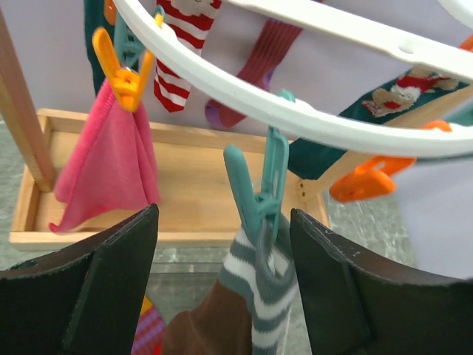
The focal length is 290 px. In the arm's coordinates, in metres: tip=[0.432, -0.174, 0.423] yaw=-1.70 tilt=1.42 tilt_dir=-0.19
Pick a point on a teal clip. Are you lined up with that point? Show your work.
Teal clip: at (261, 205)
Where the gripper would land, going straight down: (224, 213)
Offset right in the picture ≈ 0.017 m
Offset up in the picture ≈ 0.004 m
Picture right, in the arm's axes = (cos(yaw), sin(yaw)) = (cos(-1.70), sin(-1.70)) = (-0.129, -0.992)
Picture up, in the arm's axes = (-sin(yaw), cos(yaw)) = (0.992, -0.129)
Move = offset right × picture right + offset up × picture up = 0.017 × (-0.129, -0.992) + 0.004 × (0.992, -0.129) = (0.002, -0.017) m
Goal = tip + move = (0.432, -0.174) + (0.002, -0.017) = (0.434, -0.191) m
Distance to move = √(0.002² + (-0.017)²) = 0.017 m
Lined up (within 0.02 m)? 0.017 < 0.02, so yes
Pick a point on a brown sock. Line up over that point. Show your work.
Brown sock: at (216, 328)
Where the gripper would land, going straight down: (224, 213)
Offset right in the picture ≈ 0.020 m, after correcting for the viewing angle (in raw pixels, the point is left of the landing spot)
Offset up in the picture ≈ -0.050 m
Picture right, in the arm's axes = (cos(yaw), sin(yaw)) = (cos(-1.70), sin(-1.70)) = (-0.129, -0.992)
Picture up, in the arm's axes = (-sin(yaw), cos(yaw)) = (0.992, -0.129)
Move = offset right × picture right + offset up × picture up = 0.020 × (-0.129, -0.992) + (-0.050) × (0.992, -0.129) = (-0.052, -0.013) m
Goal = tip + move = (0.432, -0.174) + (-0.052, -0.013) = (0.380, -0.187) m
Distance to move = √((-0.052)² + (-0.013)²) = 0.054 m
Lined up already (within 0.02 m)? 0.054 ≥ 0.02, so no
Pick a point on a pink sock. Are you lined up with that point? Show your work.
Pink sock: at (278, 35)
Where the gripper would land, going straight down: (224, 213)
Offset right in the picture ≈ 0.107 m
Offset up in the picture ≈ 0.342 m
Picture right, in the arm's axes = (cos(yaw), sin(yaw)) = (cos(-1.70), sin(-1.70)) = (-0.129, -0.992)
Picture up, in the arm's axes = (-sin(yaw), cos(yaw)) = (0.992, -0.129)
Move = offset right × picture right + offset up × picture up = 0.107 × (-0.129, -0.992) + 0.342 × (0.992, -0.129) = (0.325, -0.150) m
Goal = tip + move = (0.432, -0.174) + (0.325, -0.150) = (0.757, -0.324) m
Distance to move = √(0.325² + (-0.150)²) = 0.358 m
Lined up (within 0.02 m)? 0.358 ≥ 0.02, so no
